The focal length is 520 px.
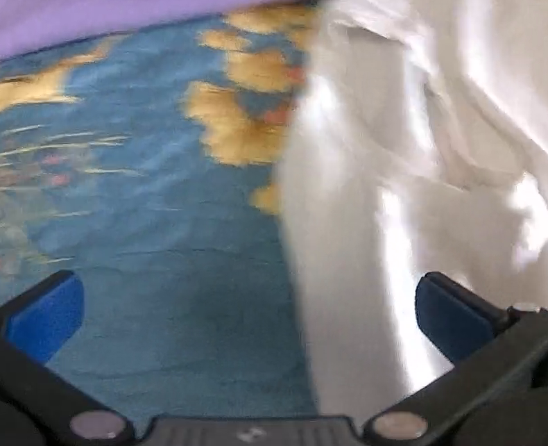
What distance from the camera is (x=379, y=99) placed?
277mm

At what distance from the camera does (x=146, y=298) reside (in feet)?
0.803

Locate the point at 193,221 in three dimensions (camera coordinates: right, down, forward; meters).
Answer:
(-0.041, -0.001, 0.266)

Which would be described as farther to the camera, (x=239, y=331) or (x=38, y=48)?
(x=38, y=48)

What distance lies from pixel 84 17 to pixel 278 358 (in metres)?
0.264

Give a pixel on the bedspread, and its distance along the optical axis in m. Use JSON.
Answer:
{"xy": [62, 167], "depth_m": 0.283}

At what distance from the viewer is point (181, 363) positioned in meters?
0.228

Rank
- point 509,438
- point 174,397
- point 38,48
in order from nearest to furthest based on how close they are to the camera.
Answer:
point 509,438 → point 174,397 → point 38,48

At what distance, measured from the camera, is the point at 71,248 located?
0.259 metres

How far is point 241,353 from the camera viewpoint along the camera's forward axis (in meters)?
0.230

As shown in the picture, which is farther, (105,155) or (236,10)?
(236,10)

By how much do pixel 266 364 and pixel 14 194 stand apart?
6.88 inches

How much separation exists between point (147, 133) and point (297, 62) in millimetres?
108

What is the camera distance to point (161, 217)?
0.268m

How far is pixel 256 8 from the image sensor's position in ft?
1.128

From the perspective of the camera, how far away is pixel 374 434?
6.3cm

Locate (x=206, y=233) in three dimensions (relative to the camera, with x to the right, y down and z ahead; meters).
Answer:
(-0.034, 0.006, 0.262)

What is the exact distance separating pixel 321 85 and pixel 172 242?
4.67 inches
